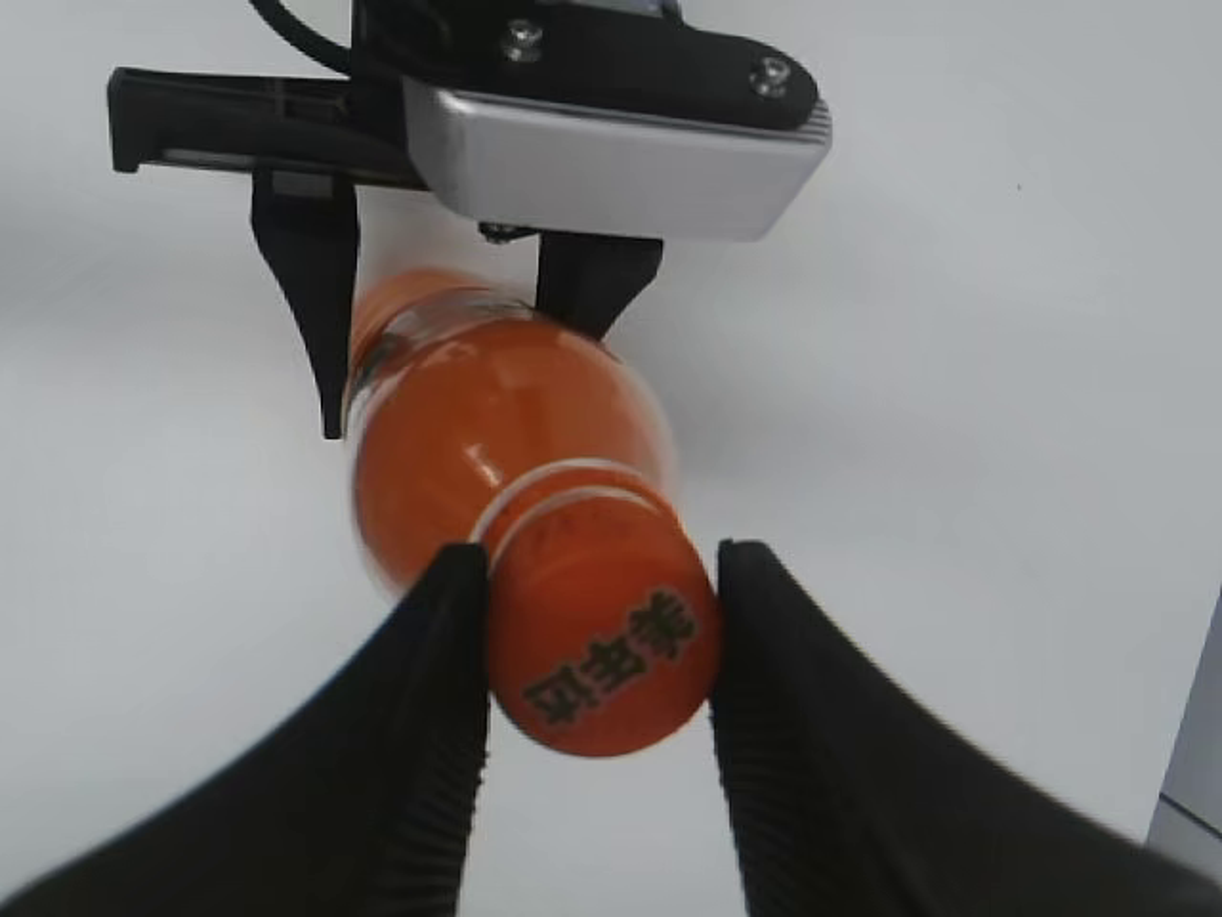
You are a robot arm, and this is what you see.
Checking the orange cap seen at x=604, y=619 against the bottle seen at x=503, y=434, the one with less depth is the orange cap.
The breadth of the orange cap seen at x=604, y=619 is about 27 mm.
